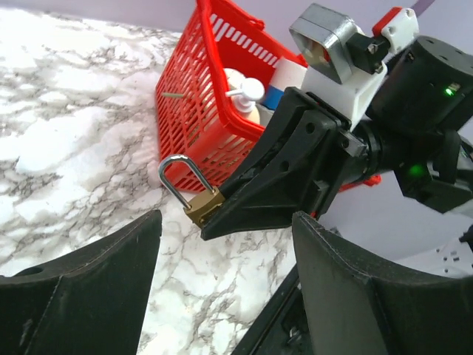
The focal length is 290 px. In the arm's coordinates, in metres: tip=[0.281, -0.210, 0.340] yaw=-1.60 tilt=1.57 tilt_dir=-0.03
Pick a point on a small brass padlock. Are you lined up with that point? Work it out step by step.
Small brass padlock: at (199, 208)
Going straight down, the gripper lands at: (62, 331)
Error right in the image ≈ 0.014 m
Error up in the image ≈ 0.038 m
Image right, in the arm's axes = (cos(yaw), sin(yaw)) = (cos(-1.60), sin(-1.60)) = (-0.029, -1.000)
Image up, in the arm's axes = (-sin(yaw), cos(yaw)) = (1.000, -0.029)
Move = error right * image right + error up * image up = 0.014 * (-0.029, -1.000) + 0.038 * (1.000, -0.029) = (0.038, -0.015) m
New position = tip + move = (0.281, -0.210) + (0.038, -0.015) = (0.319, -0.225) m
Distance to move = sqrt(0.038^2 + (-0.015)^2) = 0.041 m
Lined up (within 0.02 m)? 0.041 >= 0.02, so no
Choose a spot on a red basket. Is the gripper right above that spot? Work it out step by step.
Red basket: at (201, 126)
Going straight down, the gripper lands at: (62, 331)
Error right in the image ≈ 0.057 m
Error up in the image ≈ 0.256 m
Image right, in the arm's axes = (cos(yaw), sin(yaw)) = (cos(-1.60), sin(-1.60)) = (-0.029, -1.000)
Image up, in the arm's axes = (-sin(yaw), cos(yaw)) = (1.000, -0.029)
Move = error right * image right + error up * image up = 0.057 * (-0.029, -1.000) + 0.256 * (1.000, -0.029) = (0.254, -0.064) m
New position = tip + move = (0.281, -0.210) + (0.254, -0.064) = (0.535, -0.274) m
Distance to move = sqrt(0.254^2 + (-0.064)^2) = 0.262 m
Lined up (within 0.02 m)? 0.262 >= 0.02, so no
